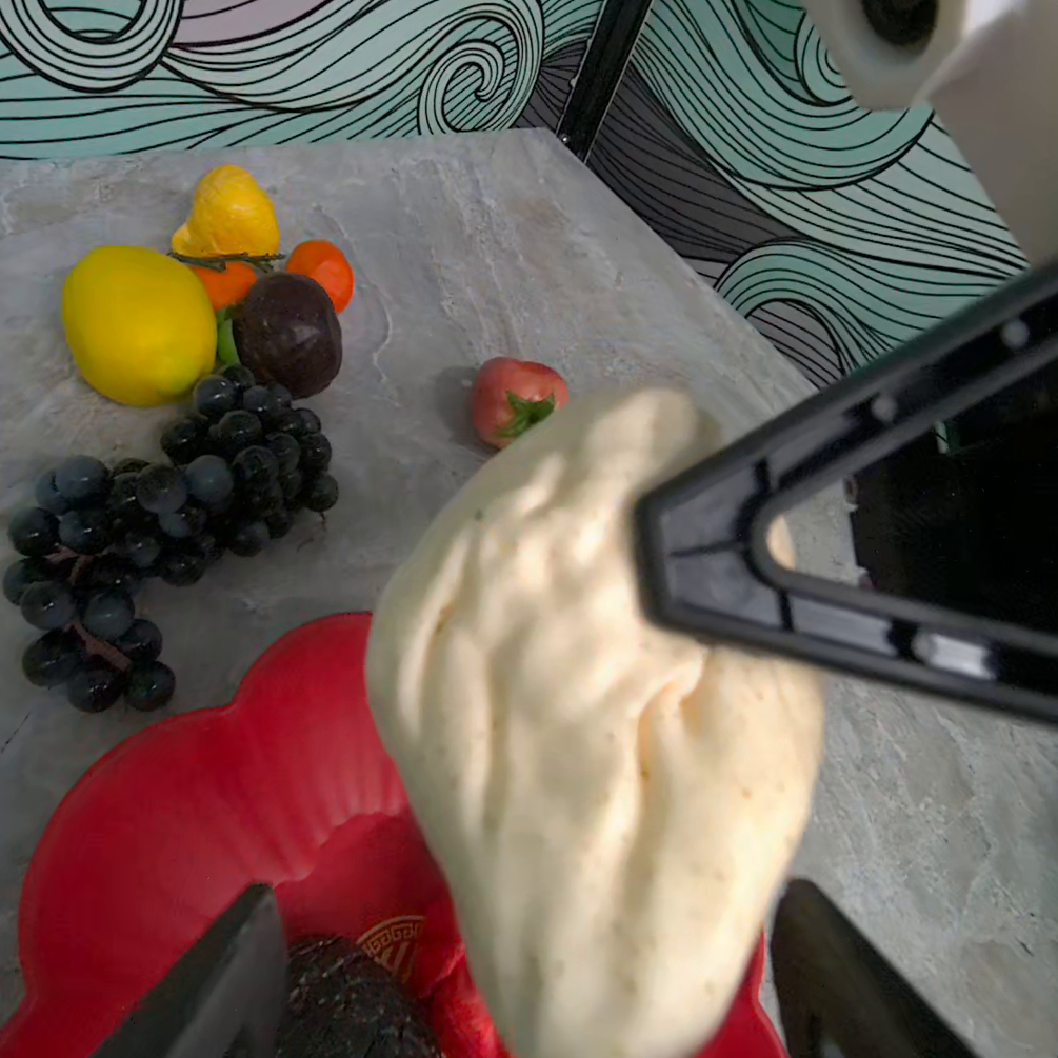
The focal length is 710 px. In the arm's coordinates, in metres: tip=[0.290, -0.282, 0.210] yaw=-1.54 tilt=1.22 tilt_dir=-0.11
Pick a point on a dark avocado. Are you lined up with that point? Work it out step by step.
Dark avocado: at (356, 1045)
Where the gripper would land if lowered straight down: (530, 899)
Error right in the image: about 0.002 m
Error up in the image: about 0.000 m
Image right, in the arm's axes = (cos(yaw), sin(yaw)) = (cos(-1.54), sin(-1.54)) = (0.031, -1.000)
Image up, in the arm's axes = (-sin(yaw), cos(yaw)) = (1.000, 0.031)
Move = error right * image right + error up * image up = 0.002 * (0.031, -1.000) + 0.000 * (1.000, 0.031) = (0.000, -0.002) m
New position = tip + move = (0.290, -0.282) + (0.000, -0.002) = (0.290, -0.284) m
Length of the move = sqrt(0.000^2 + (-0.002)^2) = 0.002 m
Lined up (within 0.02 m)? 0.002 < 0.02, so yes
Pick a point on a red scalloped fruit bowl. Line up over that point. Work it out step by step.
Red scalloped fruit bowl: at (258, 791)
Where the gripper would land if lowered straight down: (530, 899)
Error right in the image: about -0.041 m
Error up in the image: about 0.072 m
Image right, in the arm's axes = (cos(yaw), sin(yaw)) = (cos(-1.54), sin(-1.54)) = (0.031, -1.000)
Image up, in the arm's axes = (-sin(yaw), cos(yaw)) = (1.000, 0.031)
Move = error right * image right + error up * image up = -0.041 * (0.031, -1.000) + 0.072 * (1.000, 0.031) = (0.071, 0.043) m
New position = tip + move = (0.290, -0.282) + (0.071, 0.043) = (0.361, -0.239) m
Length of the move = sqrt(0.071^2 + 0.043^2) = 0.083 m
Lined up before moving (within 0.02 m)? 0.083 >= 0.02, so no
